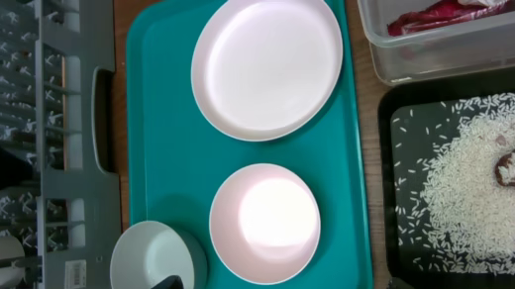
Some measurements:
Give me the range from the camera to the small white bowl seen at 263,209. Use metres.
0.357 metres
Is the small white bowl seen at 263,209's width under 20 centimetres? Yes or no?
yes
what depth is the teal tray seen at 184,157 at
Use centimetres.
41.6 centimetres
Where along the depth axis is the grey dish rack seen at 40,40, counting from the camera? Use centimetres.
38.2 centimetres
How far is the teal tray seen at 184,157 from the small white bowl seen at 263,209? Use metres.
0.135 metres
